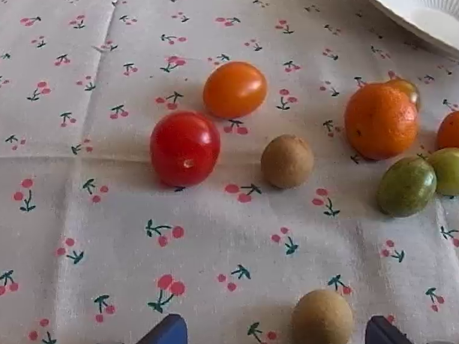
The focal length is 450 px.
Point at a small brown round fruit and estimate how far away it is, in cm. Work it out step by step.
Location: (323, 323)
Edges: (290, 323), (354, 323)
Size in pixels = 354 - 290 = 64 px
True size ≈ 2.7 cm
Depth = focal length · true size / size in pixels = 450 · 2.7 / 64 = 19.0 cm
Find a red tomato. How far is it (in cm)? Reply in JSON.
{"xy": [185, 149], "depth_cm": 20.2}
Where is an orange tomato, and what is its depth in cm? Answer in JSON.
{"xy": [234, 90], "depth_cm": 24.0}
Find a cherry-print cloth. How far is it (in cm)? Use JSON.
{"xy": [44, 175], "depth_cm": 20.8}
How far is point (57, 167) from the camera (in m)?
0.212
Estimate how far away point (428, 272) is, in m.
0.217
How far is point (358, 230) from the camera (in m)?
0.225
